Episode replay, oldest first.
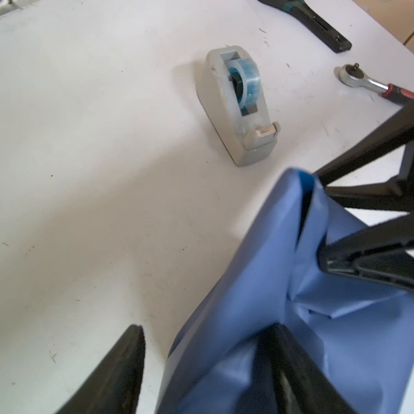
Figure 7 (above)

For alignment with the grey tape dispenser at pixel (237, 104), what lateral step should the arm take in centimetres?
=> 3.3 to the right
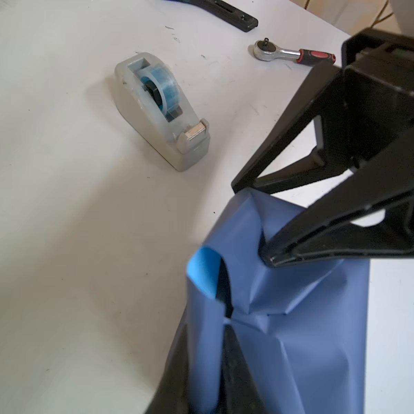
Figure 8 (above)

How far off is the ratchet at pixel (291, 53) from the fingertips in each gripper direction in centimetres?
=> 13.7 to the right; 12.6 up; 37.2 forward
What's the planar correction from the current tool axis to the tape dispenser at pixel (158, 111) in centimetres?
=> 5.0 to the left; 6.2 up
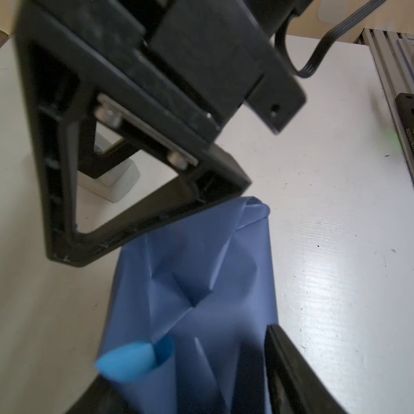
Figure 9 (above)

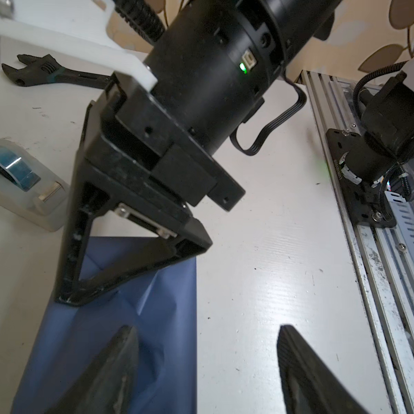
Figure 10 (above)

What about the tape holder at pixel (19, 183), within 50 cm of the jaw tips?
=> Yep.
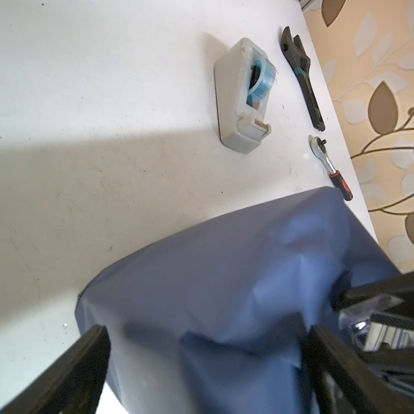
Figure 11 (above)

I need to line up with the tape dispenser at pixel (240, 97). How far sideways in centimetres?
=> 3.9 to the right
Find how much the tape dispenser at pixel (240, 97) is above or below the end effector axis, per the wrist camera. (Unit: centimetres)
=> 7.4 up
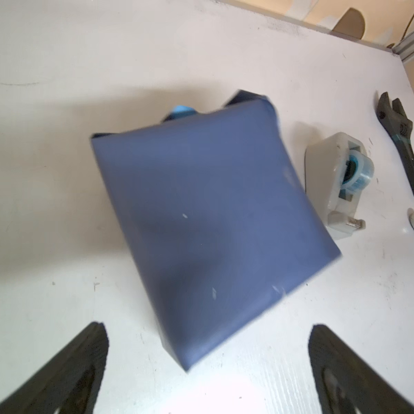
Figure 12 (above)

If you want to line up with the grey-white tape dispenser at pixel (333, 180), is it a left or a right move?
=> right
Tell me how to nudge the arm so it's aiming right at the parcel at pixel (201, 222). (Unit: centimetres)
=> 0.3 to the left; 1.5 up
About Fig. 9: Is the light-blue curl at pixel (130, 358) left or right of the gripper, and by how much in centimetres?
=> 2.4 to the left
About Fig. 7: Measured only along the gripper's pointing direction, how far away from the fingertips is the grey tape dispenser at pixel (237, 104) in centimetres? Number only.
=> 20.8
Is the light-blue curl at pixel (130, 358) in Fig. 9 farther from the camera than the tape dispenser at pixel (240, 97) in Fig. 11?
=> Nope.
